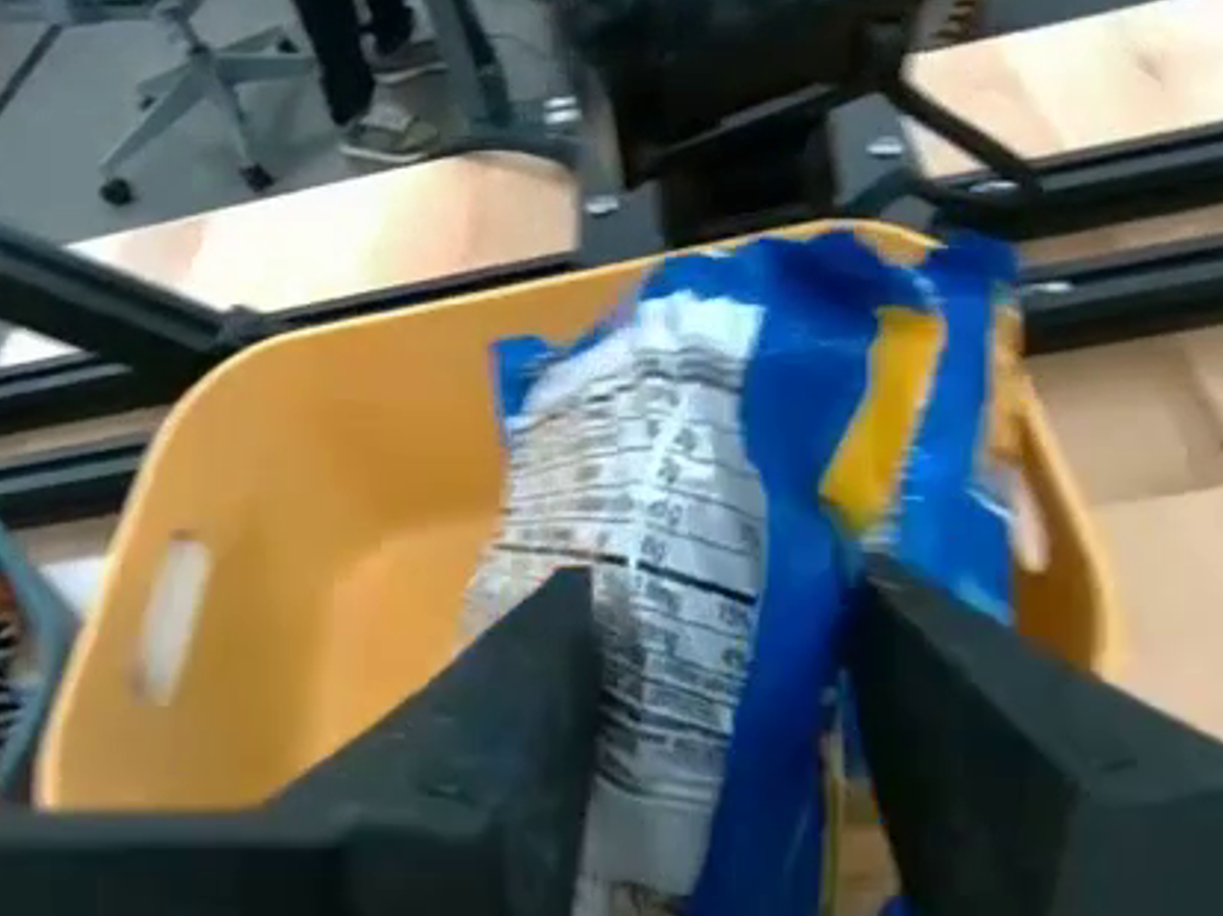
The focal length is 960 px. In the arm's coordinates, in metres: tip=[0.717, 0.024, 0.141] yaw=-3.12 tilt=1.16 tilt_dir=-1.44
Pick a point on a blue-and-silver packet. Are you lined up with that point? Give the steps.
Blue-and-silver packet: at (751, 486)
Spot straight below the gripper: (707, 622)
Offset right in the picture ≈ 0.008 m
Offset up in the picture ≈ 0.003 m
Picture right, in the arm's axes = (cos(yaw), sin(yaw)) = (cos(-3.12), sin(-3.12)) = (-1.000, -0.022)
Picture up, in the arm's axes = (-sin(yaw), cos(yaw)) = (0.022, -1.000)
Move = offset right × picture right + offset up × picture up = 0.008 × (-1.000, -0.022) + 0.003 × (0.022, -1.000) = (-0.008, -0.003) m
Goal = tip + move = (0.717, 0.024) + (-0.008, -0.003) = (0.709, 0.021) m
Distance to move = √((-0.008)² + (-0.003)²) = 0.009 m
Lined up (within 0.02 m)? 0.009 < 0.02, so yes
